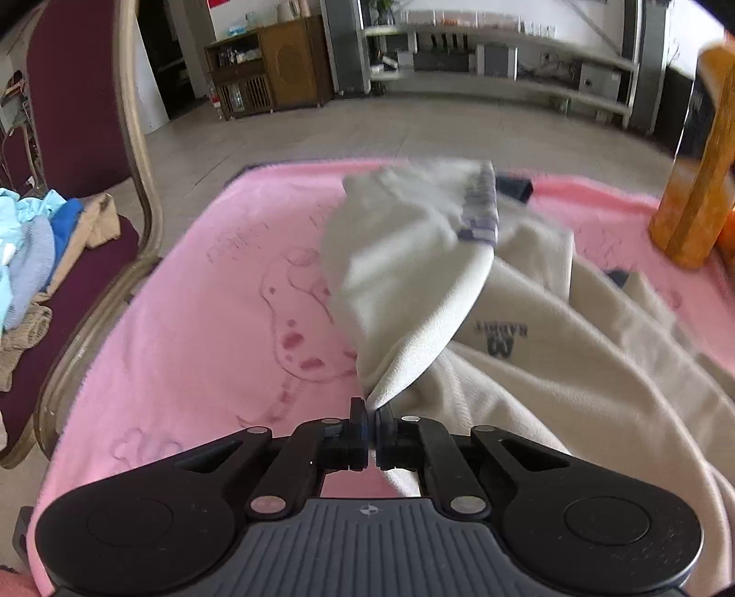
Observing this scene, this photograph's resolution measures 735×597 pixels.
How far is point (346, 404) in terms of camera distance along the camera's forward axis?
0.210 meters

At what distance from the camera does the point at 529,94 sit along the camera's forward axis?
1526 millimetres

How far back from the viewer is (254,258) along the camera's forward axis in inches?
12.30

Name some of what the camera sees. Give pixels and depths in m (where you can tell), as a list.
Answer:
- maroon chair [96,277]: 0.295 m
- cream garment [542,367]: 0.177 m
- pink blanket [193,331]: 0.264 m
- orange bottle [703,169]

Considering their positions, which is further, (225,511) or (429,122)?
(429,122)

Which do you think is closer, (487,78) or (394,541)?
(394,541)

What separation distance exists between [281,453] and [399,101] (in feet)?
6.836

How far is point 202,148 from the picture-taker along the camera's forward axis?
1.635m

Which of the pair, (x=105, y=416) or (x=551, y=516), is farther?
(x=105, y=416)

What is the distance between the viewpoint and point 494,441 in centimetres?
8.4

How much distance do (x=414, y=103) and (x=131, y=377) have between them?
1.967m

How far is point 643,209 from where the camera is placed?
30.0 cm

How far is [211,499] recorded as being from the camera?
57 millimetres

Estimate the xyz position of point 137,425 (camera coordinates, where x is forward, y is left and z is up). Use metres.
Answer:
(0.212, 0.182, -0.079)

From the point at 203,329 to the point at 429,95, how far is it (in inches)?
81.30

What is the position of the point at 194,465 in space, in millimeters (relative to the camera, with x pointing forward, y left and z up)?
(72, 45, -36)

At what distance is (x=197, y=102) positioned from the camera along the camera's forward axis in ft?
8.078

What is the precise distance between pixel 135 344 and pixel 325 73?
2.097 meters
